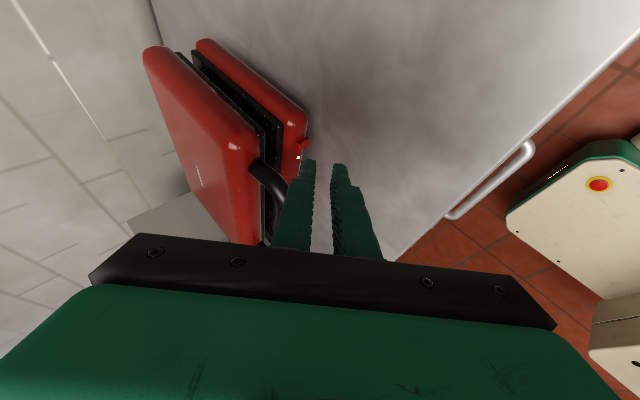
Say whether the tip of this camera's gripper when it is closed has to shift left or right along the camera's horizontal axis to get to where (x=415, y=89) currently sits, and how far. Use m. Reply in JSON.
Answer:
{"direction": "right", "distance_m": 0.078}

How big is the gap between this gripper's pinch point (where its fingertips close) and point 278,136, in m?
0.111

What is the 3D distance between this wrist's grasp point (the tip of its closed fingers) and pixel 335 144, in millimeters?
108

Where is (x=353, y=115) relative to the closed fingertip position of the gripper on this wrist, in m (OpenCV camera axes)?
(0.034, -0.070, 0.053)

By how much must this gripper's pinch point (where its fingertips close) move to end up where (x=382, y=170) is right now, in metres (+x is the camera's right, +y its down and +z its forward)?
(0.068, -0.011, 0.061)

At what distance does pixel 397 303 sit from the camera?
0.216 feet

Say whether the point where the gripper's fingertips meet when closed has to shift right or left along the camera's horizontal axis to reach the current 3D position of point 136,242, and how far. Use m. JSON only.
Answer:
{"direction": "left", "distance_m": 0.059}

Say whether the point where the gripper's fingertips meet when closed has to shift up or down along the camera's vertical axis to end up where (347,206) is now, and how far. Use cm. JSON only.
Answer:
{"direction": "down", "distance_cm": 2.6}

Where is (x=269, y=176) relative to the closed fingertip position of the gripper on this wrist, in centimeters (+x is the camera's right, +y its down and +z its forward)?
(-5.7, -0.3, 5.0)

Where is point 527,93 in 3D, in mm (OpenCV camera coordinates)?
(133, -68, 153)

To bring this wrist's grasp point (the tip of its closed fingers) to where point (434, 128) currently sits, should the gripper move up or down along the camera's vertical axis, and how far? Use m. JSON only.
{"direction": "up", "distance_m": 0.039}

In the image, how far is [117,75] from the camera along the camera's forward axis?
20.77 inches

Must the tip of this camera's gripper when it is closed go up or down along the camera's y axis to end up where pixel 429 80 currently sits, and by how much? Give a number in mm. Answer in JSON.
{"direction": "up", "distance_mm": 73}

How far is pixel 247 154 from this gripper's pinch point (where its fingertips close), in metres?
0.095

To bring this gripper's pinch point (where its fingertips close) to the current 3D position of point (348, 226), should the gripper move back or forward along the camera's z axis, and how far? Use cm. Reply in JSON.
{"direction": "back", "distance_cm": 9.0}

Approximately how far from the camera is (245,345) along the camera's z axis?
50 millimetres

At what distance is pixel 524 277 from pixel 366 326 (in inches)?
58.33

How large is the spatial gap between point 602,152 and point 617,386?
1.211 m

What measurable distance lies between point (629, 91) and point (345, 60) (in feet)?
3.154

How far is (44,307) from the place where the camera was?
2.604 feet
